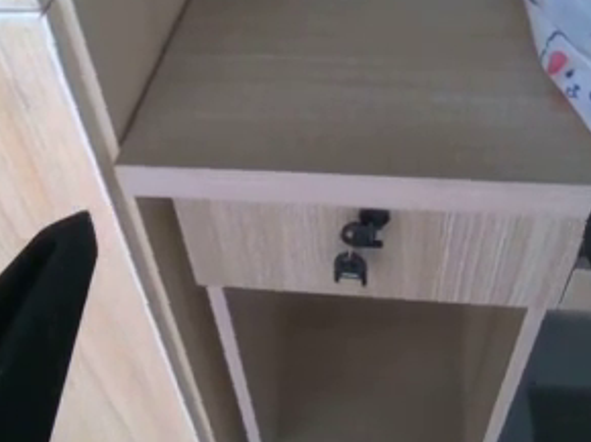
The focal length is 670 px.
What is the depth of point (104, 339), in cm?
62.9
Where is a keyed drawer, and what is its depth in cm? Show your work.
Location: (449, 257)
Opposite edges: (188, 244), (571, 263)
Size in pixels = √((571 - 188)² + (263 - 244)²) = 383 px
Real size ≈ 28.7 cm
Depth = focal length · real size / size in pixels = 670 · 28.7 / 383 = 50.2 cm
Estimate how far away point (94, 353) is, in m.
0.651
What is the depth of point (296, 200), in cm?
45.2
